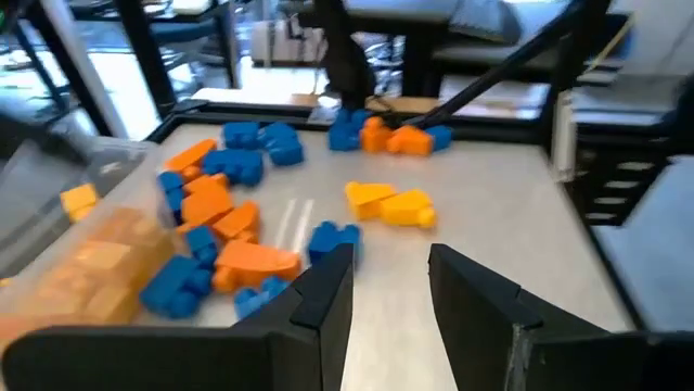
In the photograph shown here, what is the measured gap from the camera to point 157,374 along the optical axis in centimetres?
3.6

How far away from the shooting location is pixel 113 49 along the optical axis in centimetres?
305.3

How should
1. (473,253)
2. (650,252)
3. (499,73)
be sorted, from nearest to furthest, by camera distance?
(473,253)
(499,73)
(650,252)

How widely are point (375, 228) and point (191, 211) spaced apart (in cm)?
25.6

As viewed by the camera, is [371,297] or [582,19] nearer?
[371,297]

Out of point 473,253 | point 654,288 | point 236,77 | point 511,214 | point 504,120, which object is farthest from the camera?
point 236,77

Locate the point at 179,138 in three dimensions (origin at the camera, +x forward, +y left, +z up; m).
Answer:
(0.681, 0.333, 0.118)

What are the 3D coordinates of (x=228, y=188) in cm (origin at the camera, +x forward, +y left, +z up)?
(56.7, 19.7, 1.7)

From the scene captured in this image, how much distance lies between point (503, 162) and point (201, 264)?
50.8cm

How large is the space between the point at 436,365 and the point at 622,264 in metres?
1.48

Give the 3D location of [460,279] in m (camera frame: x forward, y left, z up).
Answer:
(0.078, -0.025, -0.018)

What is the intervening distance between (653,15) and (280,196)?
3.15 m

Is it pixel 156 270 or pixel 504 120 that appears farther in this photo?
pixel 504 120

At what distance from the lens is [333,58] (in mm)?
583

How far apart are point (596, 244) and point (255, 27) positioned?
131.31 inches

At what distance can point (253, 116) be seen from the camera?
733 mm

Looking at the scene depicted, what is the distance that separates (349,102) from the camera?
0.67 meters

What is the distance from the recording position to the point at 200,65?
10.050 ft

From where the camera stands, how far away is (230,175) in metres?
0.56

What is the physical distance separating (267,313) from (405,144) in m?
0.58

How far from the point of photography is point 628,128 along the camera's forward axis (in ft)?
2.13

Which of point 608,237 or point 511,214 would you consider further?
point 608,237

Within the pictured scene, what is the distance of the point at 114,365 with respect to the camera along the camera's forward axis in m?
0.04
